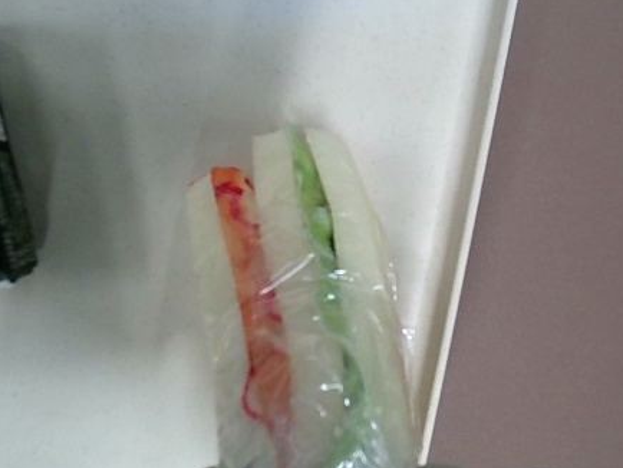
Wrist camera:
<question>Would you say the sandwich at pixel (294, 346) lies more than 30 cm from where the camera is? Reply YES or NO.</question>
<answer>NO</answer>
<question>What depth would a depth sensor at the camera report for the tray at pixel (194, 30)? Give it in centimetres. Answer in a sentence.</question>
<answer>The tray at pixel (194, 30) has a depth from the camera of 18.3 cm.</answer>
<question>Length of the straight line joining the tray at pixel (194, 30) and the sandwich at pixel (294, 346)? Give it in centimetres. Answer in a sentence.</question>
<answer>The distance of the tray at pixel (194, 30) from the sandwich at pixel (294, 346) is about 11.2 cm.</answer>
